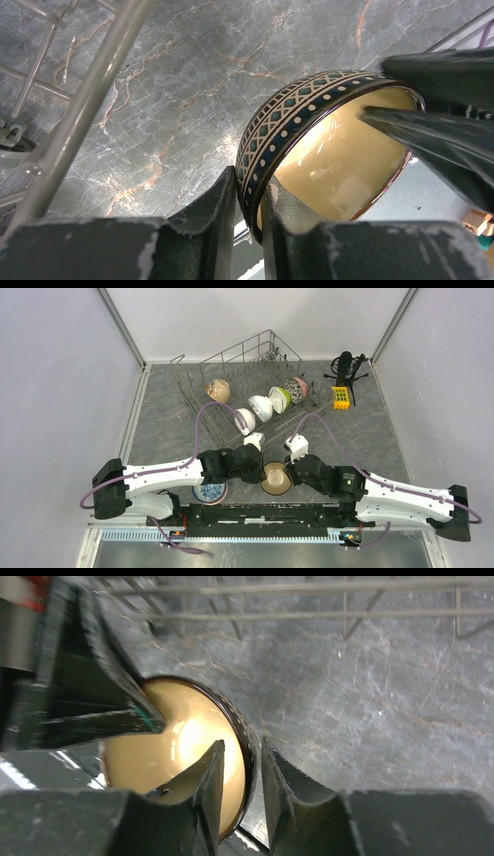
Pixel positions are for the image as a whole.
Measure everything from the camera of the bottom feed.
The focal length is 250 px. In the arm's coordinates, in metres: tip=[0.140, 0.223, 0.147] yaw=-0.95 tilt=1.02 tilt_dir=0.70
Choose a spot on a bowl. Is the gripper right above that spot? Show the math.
Bowl: at (175, 745)
Going straight down, the gripper lands at: (242, 744)
Gap right in the image ~ -0.056 m
Gap up in the image ~ 0.001 m
Image right, in the arm's axes = (cos(yaw), sin(yaw)) = (cos(-0.95), sin(-0.95)) = (0.582, -0.813)
Image up, in the arm's axes = (-sin(yaw), cos(yaw)) = (0.813, 0.582)
Move = gap right * image right + gap up * image up = -0.056 * (0.582, -0.813) + 0.001 * (0.813, 0.582) = (-0.032, 0.046) m
New position = tip + move = (0.140, 0.223) + (-0.032, 0.046) = (0.108, 0.269) m
Distance to move = sqrt((-0.032)**2 + 0.046**2) = 0.056 m
Lined up (within 0.02 m)? 0.056 >= 0.02, so no
